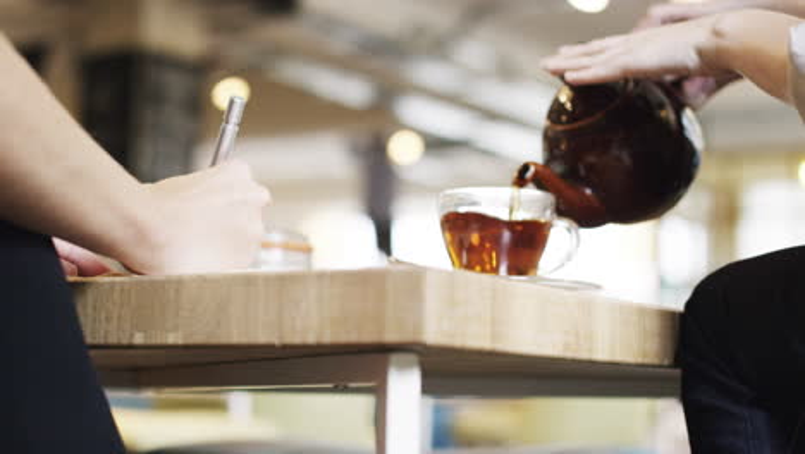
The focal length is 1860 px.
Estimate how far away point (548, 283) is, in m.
1.304
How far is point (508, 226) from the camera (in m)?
1.380
